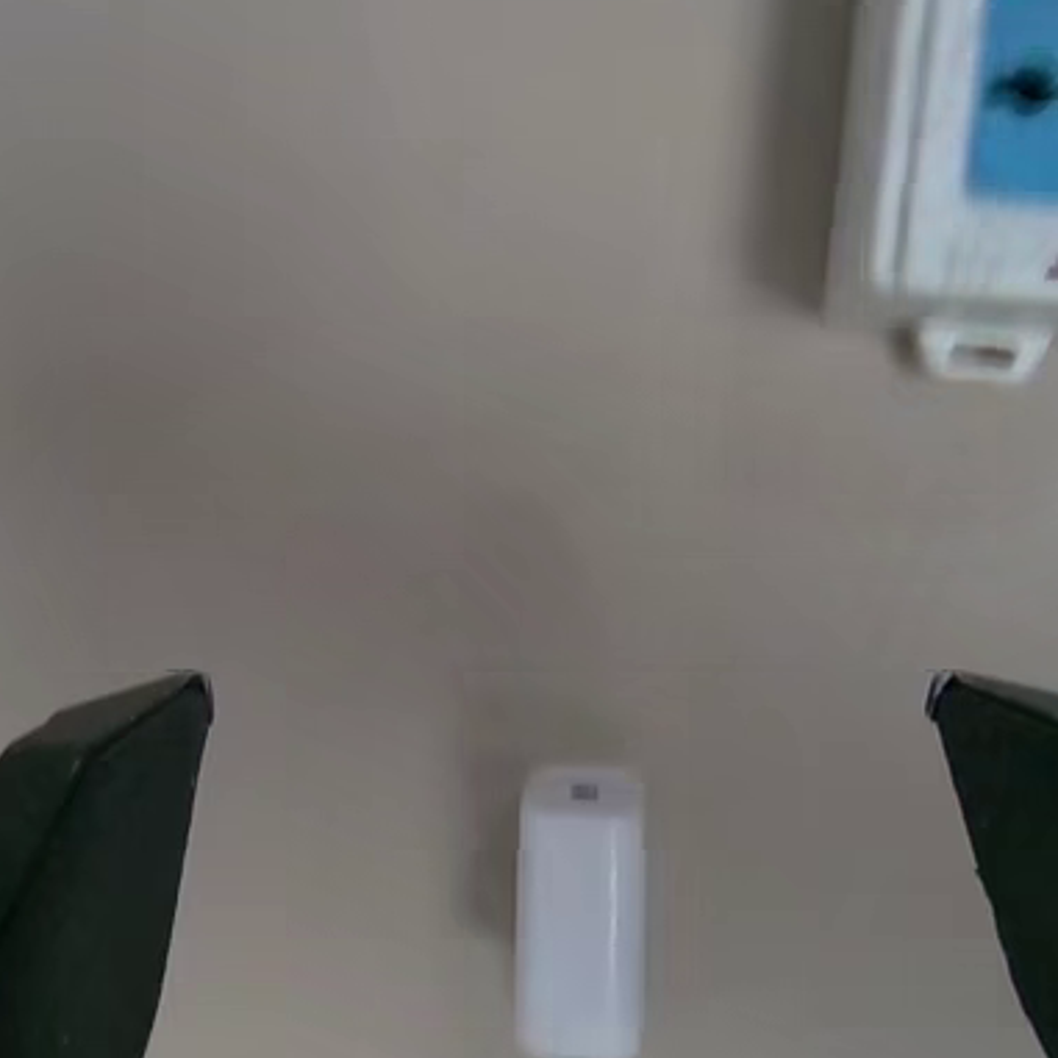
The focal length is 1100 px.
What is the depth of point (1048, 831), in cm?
8.4
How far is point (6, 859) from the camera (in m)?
0.066
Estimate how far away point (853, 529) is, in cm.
19.8
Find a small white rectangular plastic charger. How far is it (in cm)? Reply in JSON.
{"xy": [581, 909], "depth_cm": 18.3}
